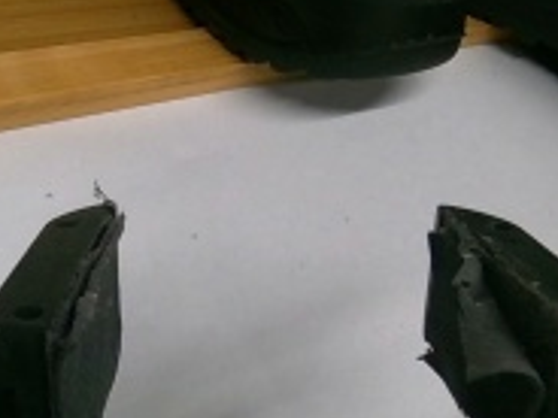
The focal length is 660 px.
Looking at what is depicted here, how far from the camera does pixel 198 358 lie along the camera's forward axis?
141 millimetres

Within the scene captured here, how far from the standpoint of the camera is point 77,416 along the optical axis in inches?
2.93

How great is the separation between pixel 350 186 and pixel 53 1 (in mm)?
110

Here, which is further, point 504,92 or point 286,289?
point 504,92

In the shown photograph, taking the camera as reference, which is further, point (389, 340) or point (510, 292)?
point (389, 340)

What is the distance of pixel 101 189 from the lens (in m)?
0.165

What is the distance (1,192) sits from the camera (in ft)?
0.506

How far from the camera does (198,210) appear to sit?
170 millimetres

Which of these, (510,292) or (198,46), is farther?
(198,46)

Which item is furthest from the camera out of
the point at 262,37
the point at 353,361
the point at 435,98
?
the point at 435,98

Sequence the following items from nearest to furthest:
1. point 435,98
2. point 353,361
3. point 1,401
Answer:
point 1,401
point 353,361
point 435,98

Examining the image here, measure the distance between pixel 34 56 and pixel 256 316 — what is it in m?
0.095

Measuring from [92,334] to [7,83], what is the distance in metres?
0.112

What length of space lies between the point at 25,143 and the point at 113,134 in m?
0.024

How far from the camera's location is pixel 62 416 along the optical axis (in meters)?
0.069

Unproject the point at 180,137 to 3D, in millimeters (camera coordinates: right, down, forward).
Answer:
(-28, -20, 186)

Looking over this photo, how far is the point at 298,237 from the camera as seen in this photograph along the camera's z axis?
174 millimetres

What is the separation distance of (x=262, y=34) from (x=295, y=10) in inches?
0.50

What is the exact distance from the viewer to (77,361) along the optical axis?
7.3cm

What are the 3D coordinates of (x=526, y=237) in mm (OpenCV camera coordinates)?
(35, 4, 97)

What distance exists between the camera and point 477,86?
25.7 centimetres

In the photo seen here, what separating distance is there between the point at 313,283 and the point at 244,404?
0.130 feet

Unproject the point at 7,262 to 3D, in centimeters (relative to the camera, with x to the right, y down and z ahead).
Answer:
(-6.1, 1.2, 14.2)
